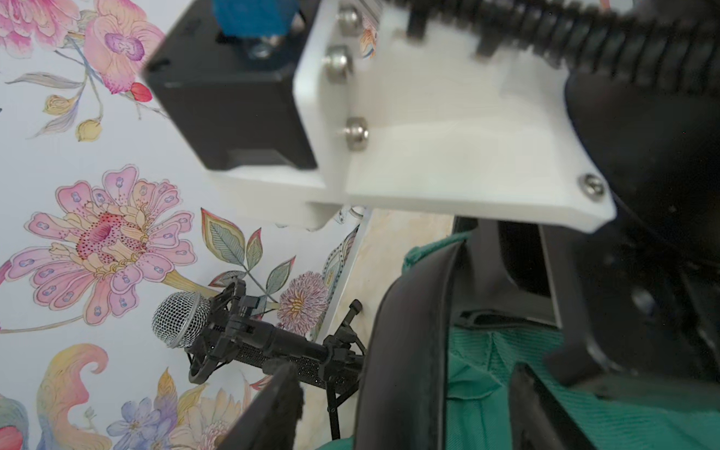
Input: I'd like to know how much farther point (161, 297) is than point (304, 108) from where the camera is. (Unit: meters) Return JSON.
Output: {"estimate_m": 0.398}
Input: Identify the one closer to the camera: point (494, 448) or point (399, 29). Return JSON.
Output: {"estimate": "point (399, 29)"}
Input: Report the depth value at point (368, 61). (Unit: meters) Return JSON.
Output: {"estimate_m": 0.073}
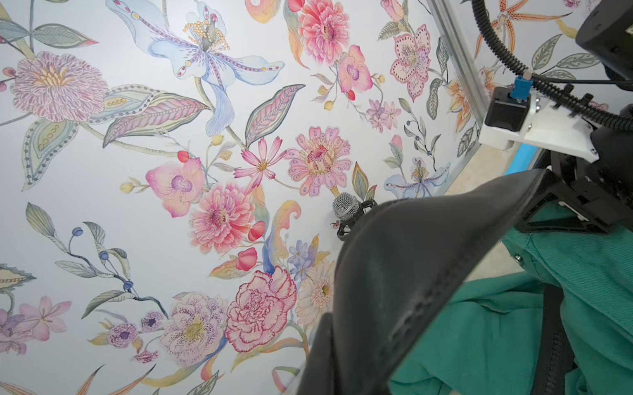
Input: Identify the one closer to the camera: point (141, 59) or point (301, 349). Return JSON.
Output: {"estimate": "point (141, 59)"}
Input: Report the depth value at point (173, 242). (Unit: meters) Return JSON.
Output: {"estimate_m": 0.504}
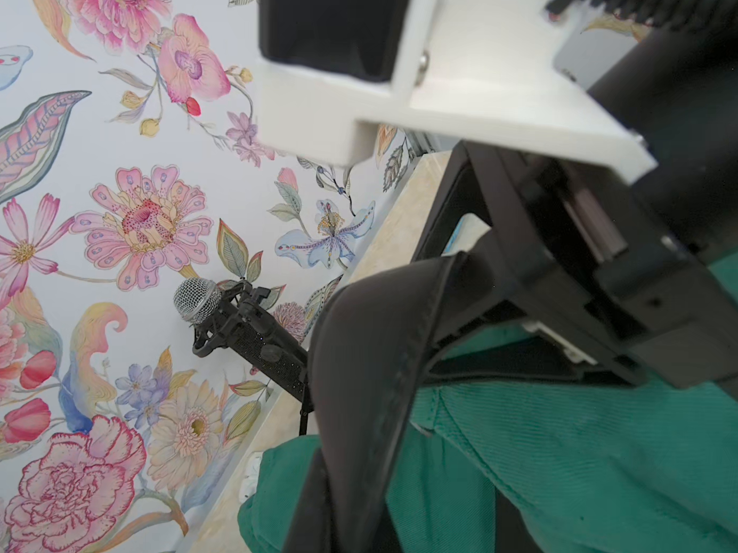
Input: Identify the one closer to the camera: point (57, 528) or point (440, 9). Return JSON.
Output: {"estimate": "point (440, 9)"}
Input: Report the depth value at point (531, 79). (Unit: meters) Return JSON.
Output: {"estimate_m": 0.081}
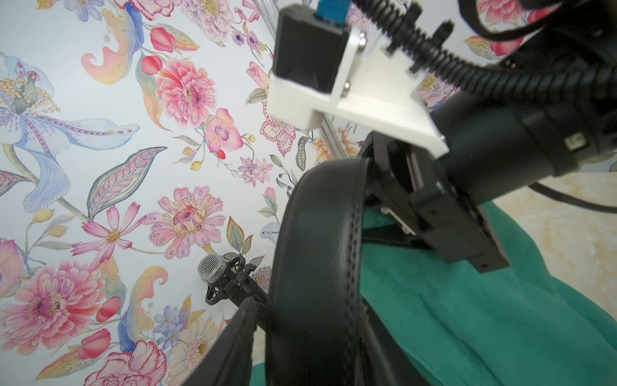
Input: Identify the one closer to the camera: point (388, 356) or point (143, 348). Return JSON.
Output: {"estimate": "point (388, 356)"}
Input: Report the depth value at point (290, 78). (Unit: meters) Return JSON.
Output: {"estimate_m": 0.098}
